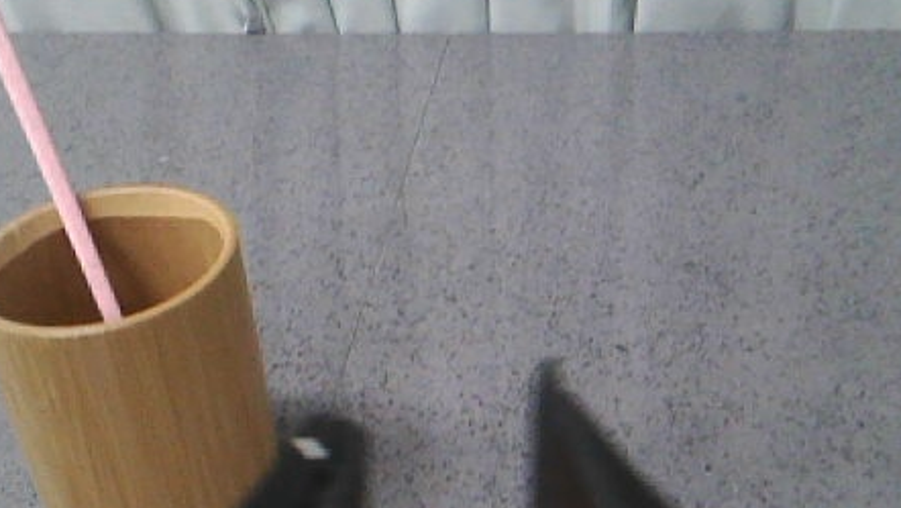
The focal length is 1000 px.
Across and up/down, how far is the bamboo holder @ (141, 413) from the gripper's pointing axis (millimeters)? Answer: Left 87 mm and down 89 mm
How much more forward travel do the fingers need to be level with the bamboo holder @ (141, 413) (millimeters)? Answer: 156 mm
